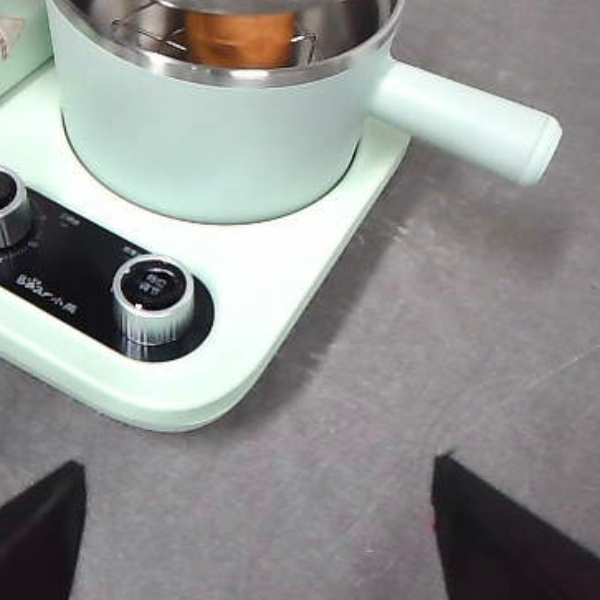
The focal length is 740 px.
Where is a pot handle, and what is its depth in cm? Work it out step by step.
Pixel: (500, 134)
Edges: (381, 80), (552, 157)
Apparent span = √((552 − 381)² + (157 − 80)²) = 188 px
Real span ≈ 7.9 cm
Distance from the camera = focal length × real span ÷ apparent span = 740 × 7.9 ÷ 188 = 31.1 cm
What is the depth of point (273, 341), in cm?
31.5
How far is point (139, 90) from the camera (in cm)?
29.2
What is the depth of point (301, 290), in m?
0.331
